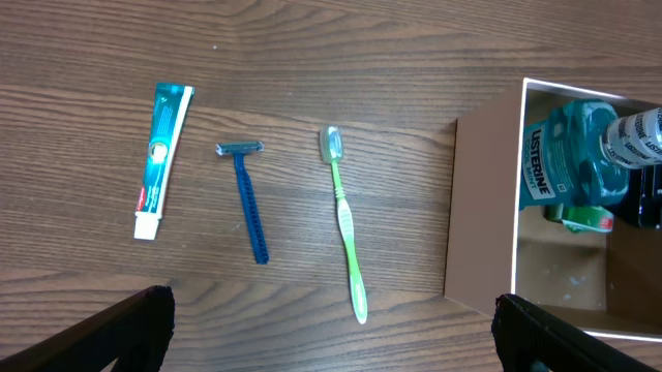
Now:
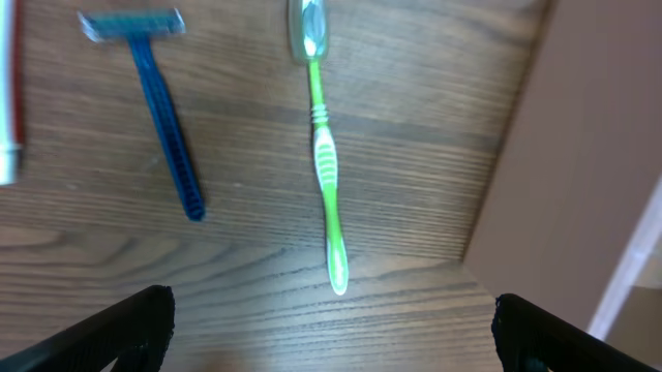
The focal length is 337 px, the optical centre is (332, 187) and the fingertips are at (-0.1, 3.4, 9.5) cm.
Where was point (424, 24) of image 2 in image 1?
[395, 140]
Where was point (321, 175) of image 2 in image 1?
[344, 231]
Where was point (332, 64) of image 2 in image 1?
[345, 164]
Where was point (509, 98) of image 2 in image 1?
[450, 179]
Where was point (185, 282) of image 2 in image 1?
[250, 317]
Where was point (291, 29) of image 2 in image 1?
[321, 145]
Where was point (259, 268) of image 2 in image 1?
[302, 304]
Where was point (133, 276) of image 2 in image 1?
[213, 313]
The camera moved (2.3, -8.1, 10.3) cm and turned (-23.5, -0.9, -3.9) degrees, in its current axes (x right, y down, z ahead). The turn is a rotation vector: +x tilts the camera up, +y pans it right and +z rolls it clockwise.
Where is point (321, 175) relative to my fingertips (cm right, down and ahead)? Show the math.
In image 1: (344, 231)
Lens distortion: small
Corrected for the turn = (344, 231) rotated by (23.5, 0.9, 3.9) degrees = (352, 91)
Parallax in y = 91 - 175 = -84 px
Pixels from centre = 91 - 187 = -96 px
Depth = (focal length * move down - pixels from centre * move ahead) / parallax = (337 * (-8.1) - (-96) * 10.3) / (-84) = (-2729.7 - (-988.8)) / (-84) = -1740.9 / (-84) = 20.7 cm
Right of the camera = (x - centre x) * depth / focal length = (321 - 332) * 20.7 / 337 = -0.7 cm
Down from the camera = (y - centre y) * depth / focal length = (175 - 187) * 20.7 / 337 = -0.7 cm
Offset = (right, down, depth) - fingertips = (-0.7, -0.7, 20.7) - (-0.1, 3.4, 9.5) = (-0.6, -4.1, 11.2) cm
Is that point where the fingertips would close? no
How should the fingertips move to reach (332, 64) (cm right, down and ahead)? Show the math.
In image 1: (345, 164)
Lens distortion: small
Corrected for the turn = (345, 164) rotated by (23.5, 0.9, 3.9) degrees = (359, 14)
Parallax in y = 14 - 64 = -50 px
Pixels from centre = 14 - 187 = -173 px
Depth = (focal length * move down - pixels from centre * move ahead) / parallax = (337 * (-8.1) - (-173) * 10.3) / (-50) = (-2729.7 - (-1781.9)) / (-50) = -947.8 / (-50) = 19.0 cm
Right of the camera = (x - centre x) * depth / focal length = (332 - 332) * 19.0 / 337 = 0.0 cm
Down from the camera = (y - centre y) * depth / focal length = (64 - 187) * 19.0 / 337 = -6.9 cm
Offset = (right, down, depth) - fingertips = (0.0, -6.9, 19.0) - (-0.1, 3.4, 9.5) = (0.1, -10.3, 9.5) cm
Is that point where the fingertips would close? no
